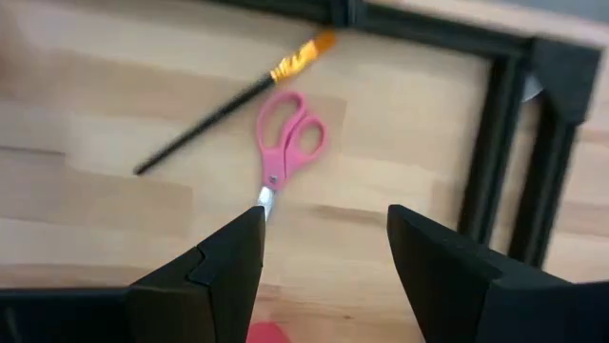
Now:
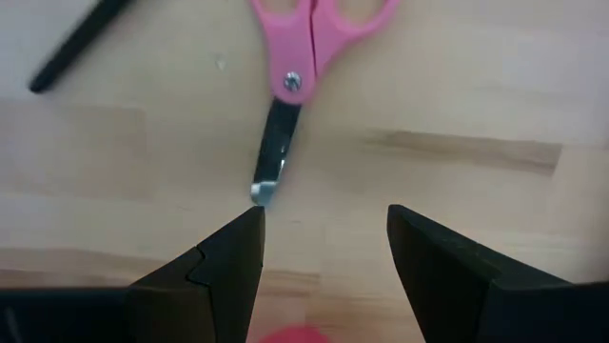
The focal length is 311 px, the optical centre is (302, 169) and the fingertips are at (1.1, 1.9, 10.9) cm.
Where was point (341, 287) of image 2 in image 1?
[293, 295]
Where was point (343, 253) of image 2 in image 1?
[296, 273]
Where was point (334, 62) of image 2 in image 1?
[294, 173]
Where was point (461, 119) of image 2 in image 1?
[360, 202]
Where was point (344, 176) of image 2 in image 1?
[299, 229]
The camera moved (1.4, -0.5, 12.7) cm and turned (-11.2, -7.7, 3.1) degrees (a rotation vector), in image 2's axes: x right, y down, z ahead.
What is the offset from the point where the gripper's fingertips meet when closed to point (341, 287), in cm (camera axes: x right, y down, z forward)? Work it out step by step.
Same point in image 1: (293, 295)
Lens distortion: small
Without the rotation = (293, 295) rotated by (11.2, 7.7, -3.1) degrees = (339, 228)
Disparity in y = 228 - 287 = -59 px
Pixels from centre = 228 - 169 = 59 px
Depth = (focal length · move down - pixels from centre · move ahead) / disparity = (311 · (-0.5) - 59 · 12.7) / (-59) = (-155.5 - 749.3) / (-59) = -904.8 / (-59) = 15.3 cm
Right of the camera = (x - centre x) · depth / focal length = (341 - 302) · 15.3 / 311 = 1.9 cm
Down from the camera = (y - centre y) · depth / focal length = (287 - 169) · 15.3 / 311 = 5.8 cm
Offset = (right, down, depth) - fingertips = (1.9, 5.8, 15.3) - (1.1, 1.9, 10.9) = (0.8, 3.9, 4.4) cm
Would the fingertips close on that exact spot? no
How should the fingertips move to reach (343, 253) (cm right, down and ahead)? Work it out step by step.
Same point in image 1: (296, 273)
Lens distortion: small
Without the rotation = (296, 273) rotated by (11.2, 7.7, -3.1) degrees = (341, 208)
Disparity in y = 208 - 253 = -45 px
Pixels from centre = 208 - 169 = 39 px
Depth = (focal length · move down - pixels from centre · move ahead) / disparity = (311 · (-0.5) - 39 · 12.7) / (-45) = (-155.5 - 495.3) / (-45) = -650.8 / (-45) = 14.5 cm
Right of the camera = (x - centre x) · depth / focal length = (343 - 302) · 14.5 / 311 = 1.9 cm
Down from the camera = (y - centre y) · depth / focal length = (253 - 169) · 14.5 / 311 = 3.9 cm
Offset = (right, down, depth) - fingertips = (1.9, 3.9, 14.5) - (1.1, 1.9, 10.9) = (0.8, 2.0, 3.6) cm
Would the fingertips close on that exact spot? no
